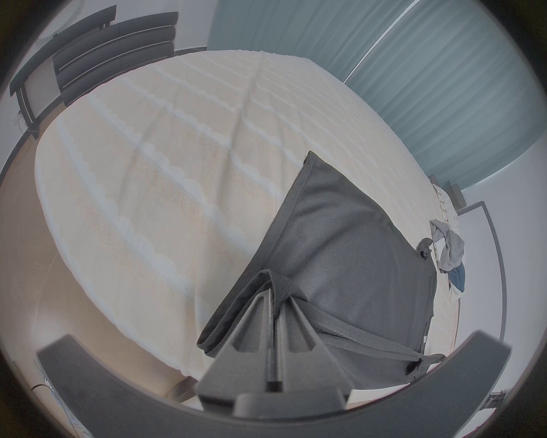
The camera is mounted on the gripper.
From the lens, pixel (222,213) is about 15.0 centimetres away.
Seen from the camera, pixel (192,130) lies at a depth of 16.8 centimetres.
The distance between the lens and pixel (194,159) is 15.6 centimetres.
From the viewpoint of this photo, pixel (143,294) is 9.6 centimetres away.
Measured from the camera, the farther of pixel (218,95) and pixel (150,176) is pixel (218,95).
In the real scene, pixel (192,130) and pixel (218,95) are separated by 11.7 centimetres, point to point.
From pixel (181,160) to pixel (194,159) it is 1.5 centimetres.
